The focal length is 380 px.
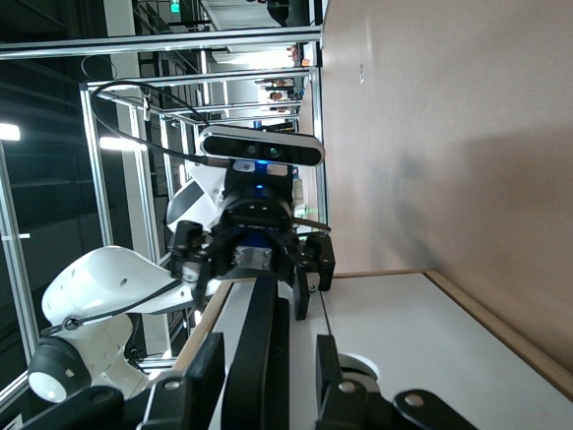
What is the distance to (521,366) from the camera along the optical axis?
186mm

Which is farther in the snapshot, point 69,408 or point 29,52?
point 29,52

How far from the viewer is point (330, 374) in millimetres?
124

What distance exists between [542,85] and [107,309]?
0.496 m

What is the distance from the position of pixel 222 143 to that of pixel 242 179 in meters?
0.036

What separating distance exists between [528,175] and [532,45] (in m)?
0.069

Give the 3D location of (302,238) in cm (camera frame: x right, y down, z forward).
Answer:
(1.6, 2.4, 37.9)

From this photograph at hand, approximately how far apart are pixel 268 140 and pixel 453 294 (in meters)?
0.188

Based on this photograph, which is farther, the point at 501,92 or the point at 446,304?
the point at 446,304

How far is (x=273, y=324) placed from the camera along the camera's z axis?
215 millimetres

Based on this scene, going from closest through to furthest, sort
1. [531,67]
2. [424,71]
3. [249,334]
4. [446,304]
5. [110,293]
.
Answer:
1. [249,334]
2. [531,67]
3. [446,304]
4. [424,71]
5. [110,293]

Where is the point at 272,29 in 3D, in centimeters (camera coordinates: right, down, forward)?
(-4.7, -61.4, 125.7)

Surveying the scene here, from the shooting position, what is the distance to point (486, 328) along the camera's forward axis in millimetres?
233

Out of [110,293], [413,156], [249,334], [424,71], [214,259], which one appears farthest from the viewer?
[110,293]

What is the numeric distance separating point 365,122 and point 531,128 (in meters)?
0.444

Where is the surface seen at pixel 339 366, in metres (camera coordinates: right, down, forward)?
(0.018, 0.052, 0.130)

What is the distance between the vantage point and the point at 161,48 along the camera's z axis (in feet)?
4.127

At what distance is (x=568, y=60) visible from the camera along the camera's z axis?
0.563ft

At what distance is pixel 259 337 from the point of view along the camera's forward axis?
0.164m

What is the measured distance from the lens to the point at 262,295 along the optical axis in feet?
0.695

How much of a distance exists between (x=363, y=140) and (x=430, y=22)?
1.087ft

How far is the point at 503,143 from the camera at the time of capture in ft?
0.754

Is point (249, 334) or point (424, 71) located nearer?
point (249, 334)
